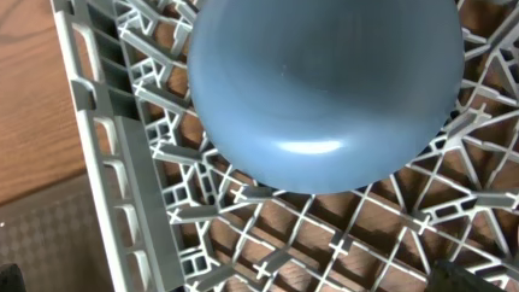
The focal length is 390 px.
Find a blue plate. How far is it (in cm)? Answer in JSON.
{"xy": [322, 58], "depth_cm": 24.4}
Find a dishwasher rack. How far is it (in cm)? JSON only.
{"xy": [107, 179], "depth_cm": 32.6}
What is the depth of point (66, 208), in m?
0.430
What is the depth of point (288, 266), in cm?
34.6
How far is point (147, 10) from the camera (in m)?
0.397
